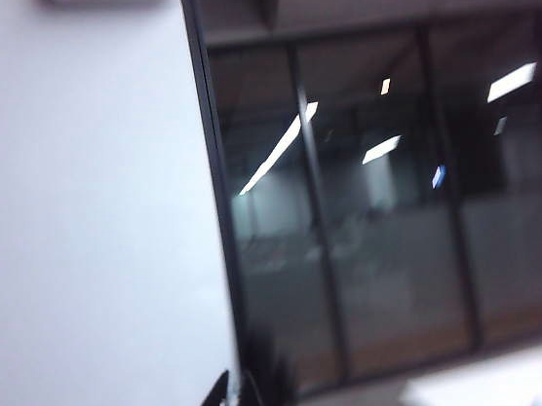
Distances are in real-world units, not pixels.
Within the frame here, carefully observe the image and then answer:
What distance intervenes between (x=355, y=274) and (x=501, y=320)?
3.901 ft

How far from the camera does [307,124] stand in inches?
127.38

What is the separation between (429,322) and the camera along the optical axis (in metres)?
3.301

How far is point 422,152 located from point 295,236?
115.2 cm

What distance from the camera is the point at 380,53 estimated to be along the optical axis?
327.0 centimetres

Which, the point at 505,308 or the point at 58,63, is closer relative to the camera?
the point at 58,63

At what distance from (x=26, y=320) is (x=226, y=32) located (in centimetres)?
268.5

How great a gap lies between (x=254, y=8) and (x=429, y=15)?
1267 millimetres

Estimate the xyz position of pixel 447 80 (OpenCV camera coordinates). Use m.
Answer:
(1.332, -0.925, 3.332)

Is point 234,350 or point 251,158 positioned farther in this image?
point 251,158

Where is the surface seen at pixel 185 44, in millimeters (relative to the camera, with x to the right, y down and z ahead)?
(-90, -169, 474)

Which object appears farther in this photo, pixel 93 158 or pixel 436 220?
pixel 436 220

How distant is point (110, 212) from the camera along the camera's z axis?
1.434 feet

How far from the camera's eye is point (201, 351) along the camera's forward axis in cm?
44.0

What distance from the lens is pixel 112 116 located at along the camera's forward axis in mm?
450

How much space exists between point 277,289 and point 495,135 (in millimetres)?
2038

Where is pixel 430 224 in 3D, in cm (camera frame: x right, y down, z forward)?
(120.0, 16.2, 332.2)

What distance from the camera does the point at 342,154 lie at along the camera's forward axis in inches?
128.76

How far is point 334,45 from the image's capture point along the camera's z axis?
321.3 centimetres

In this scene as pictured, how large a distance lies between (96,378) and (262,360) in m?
0.154

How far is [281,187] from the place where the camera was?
322.3 centimetres
